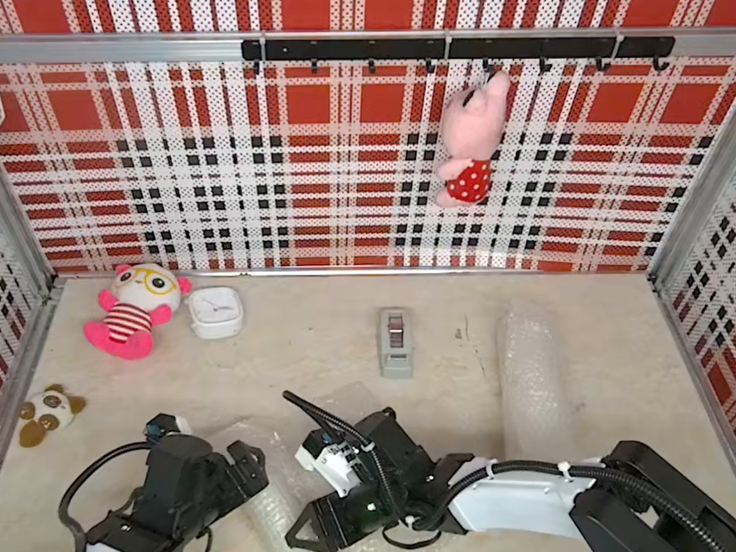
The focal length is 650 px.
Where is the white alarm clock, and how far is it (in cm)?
(217, 309), 114.1 cm
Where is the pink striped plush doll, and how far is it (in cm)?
(142, 297), 111.8 cm
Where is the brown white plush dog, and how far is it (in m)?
(52, 409), 1.013 m
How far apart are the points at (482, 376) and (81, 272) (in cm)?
79.2
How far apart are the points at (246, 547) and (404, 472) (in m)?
0.290
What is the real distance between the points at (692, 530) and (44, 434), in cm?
88.8
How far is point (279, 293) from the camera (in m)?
1.208
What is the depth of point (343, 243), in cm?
126.3
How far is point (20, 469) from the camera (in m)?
0.988
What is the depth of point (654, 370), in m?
1.090
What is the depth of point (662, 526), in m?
0.528
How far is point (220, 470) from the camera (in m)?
0.781
